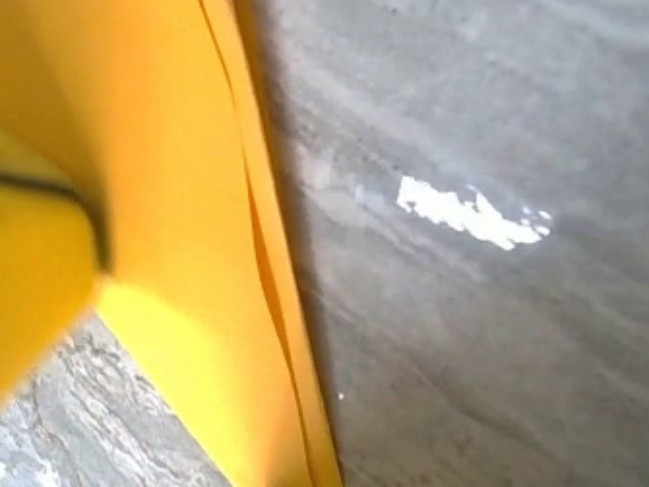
1. in the picture how much farther away the surface at <10, 132> is than the surface at <498, 404>
Answer in cm. Just the number.
2.7
2. The surface at <146, 375> closer than 7 cm to the lens?
Nope
3. Compute the depth of the surface at <254, 134> in camera coordinates. Answer in cm. Just the number.
7.0
4. camera to the surface at <90, 227> distance pls
Answer in cm. Just the number.
8.9
5. What's the length of the vector from the surface at <241, 262> to the surface at <90, 227>, in cm? Just the number.
2.3
